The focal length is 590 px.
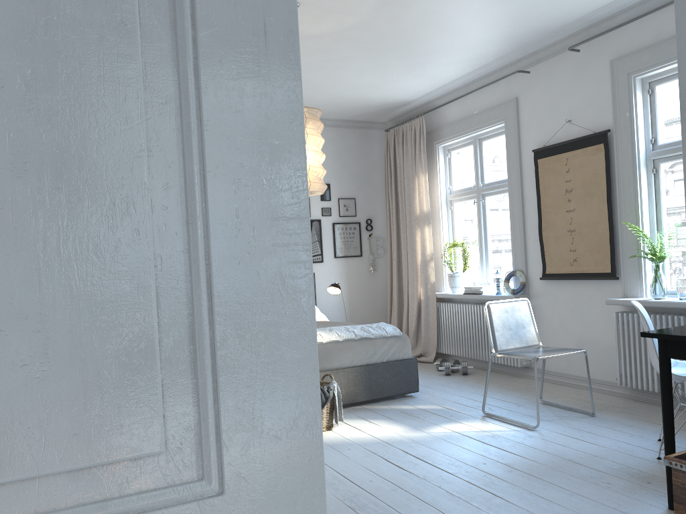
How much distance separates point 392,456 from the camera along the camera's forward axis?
3.44 metres

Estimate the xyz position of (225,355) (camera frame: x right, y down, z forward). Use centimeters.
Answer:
(-13, 10, 66)

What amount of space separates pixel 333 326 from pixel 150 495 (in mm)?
4324

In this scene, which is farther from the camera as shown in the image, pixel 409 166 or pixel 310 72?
pixel 409 166

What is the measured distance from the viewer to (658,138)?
14.0 ft

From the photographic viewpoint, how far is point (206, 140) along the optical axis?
2.13 feet

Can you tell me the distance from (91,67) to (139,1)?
0.31ft

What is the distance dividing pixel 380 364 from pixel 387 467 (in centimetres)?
151

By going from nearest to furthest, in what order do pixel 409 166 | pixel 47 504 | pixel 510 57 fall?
1. pixel 47 504
2. pixel 510 57
3. pixel 409 166

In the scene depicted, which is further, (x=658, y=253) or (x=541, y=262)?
(x=541, y=262)

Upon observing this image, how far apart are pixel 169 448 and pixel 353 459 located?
2949mm

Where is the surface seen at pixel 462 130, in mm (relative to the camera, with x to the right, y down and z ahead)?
(1217, -1397, 6047)

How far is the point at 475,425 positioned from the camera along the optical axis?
12.9ft

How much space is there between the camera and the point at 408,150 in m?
6.59

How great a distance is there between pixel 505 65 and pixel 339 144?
2328mm

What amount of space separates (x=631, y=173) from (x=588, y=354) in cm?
147

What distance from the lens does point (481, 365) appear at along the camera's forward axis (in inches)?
234

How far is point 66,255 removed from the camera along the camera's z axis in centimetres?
59

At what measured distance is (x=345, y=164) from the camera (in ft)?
23.3

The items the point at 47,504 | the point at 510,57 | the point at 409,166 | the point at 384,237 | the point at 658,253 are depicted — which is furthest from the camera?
the point at 384,237

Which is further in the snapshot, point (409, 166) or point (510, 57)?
point (409, 166)

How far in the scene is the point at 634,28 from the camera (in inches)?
168

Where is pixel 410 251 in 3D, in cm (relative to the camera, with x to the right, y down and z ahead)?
(75, -18, 660)
